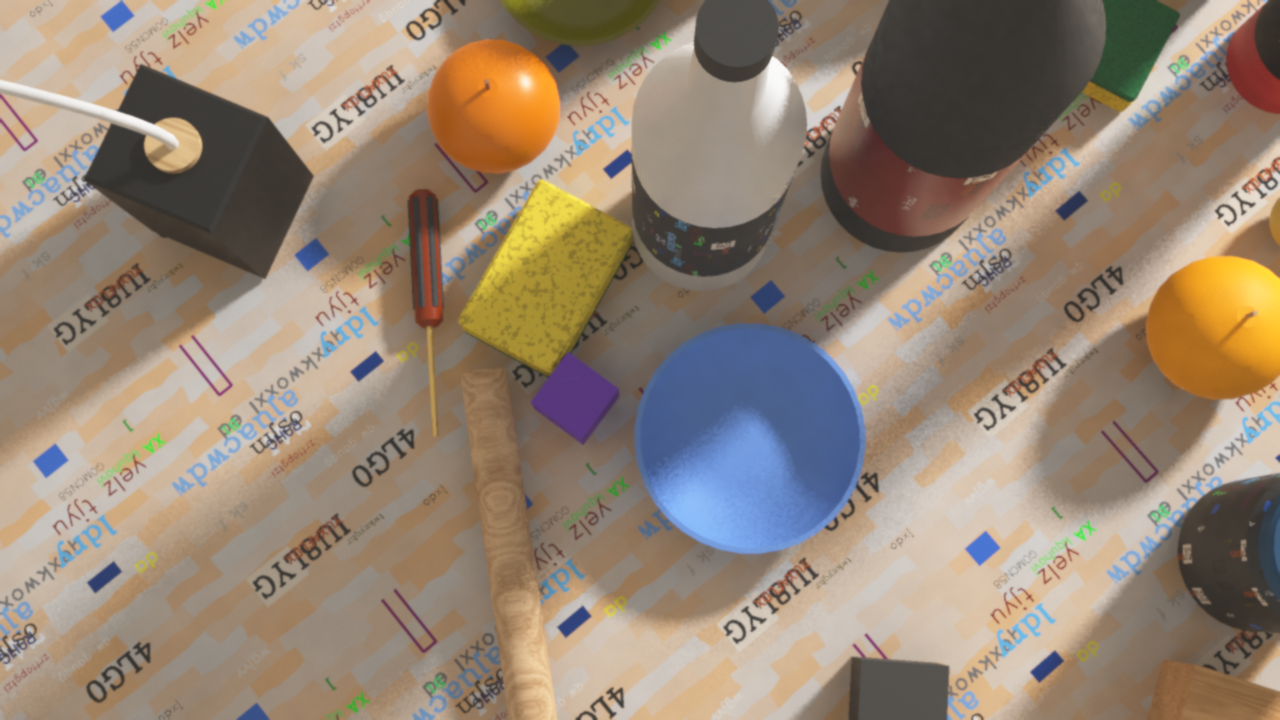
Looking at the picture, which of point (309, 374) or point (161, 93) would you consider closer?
point (161, 93)

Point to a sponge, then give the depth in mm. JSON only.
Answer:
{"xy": [546, 278], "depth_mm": 812}

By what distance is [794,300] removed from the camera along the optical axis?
84.2cm

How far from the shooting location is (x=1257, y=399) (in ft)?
2.740

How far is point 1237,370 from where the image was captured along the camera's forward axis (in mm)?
776

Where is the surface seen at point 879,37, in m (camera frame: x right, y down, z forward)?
(0.101, -0.136, 0.649)

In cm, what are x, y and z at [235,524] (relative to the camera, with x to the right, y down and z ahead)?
(-21.7, 8.8, 82.3)

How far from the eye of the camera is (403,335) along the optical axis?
839 mm

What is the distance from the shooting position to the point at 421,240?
2.724 ft

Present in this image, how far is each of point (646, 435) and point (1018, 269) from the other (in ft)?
0.743

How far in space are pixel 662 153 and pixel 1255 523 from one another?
1.099 feet

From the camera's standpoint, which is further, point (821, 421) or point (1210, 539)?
point (821, 421)

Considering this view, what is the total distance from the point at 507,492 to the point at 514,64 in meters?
0.223

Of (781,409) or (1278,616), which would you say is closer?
(1278,616)

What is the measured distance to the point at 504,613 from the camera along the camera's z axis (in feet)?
2.602

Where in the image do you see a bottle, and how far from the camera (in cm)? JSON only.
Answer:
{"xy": [715, 148], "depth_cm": 62.5}

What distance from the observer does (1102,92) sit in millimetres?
845

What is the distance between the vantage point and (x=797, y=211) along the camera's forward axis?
2.787 feet

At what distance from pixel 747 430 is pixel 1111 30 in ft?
0.972
